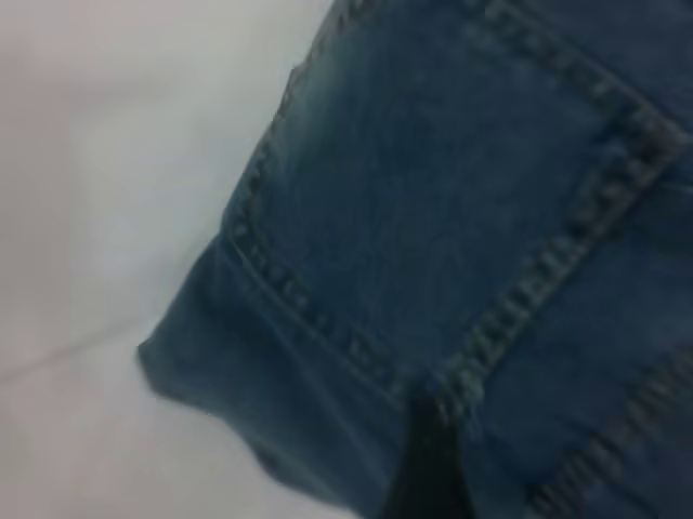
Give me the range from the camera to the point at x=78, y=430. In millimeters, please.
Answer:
320 millimeters.
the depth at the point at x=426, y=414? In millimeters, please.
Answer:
116 millimeters.
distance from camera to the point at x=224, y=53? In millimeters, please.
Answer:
286 millimeters.
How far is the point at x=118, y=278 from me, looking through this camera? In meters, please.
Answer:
0.312 meters.
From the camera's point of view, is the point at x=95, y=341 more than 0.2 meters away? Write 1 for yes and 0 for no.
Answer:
1
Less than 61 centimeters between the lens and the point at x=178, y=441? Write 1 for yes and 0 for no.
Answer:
1
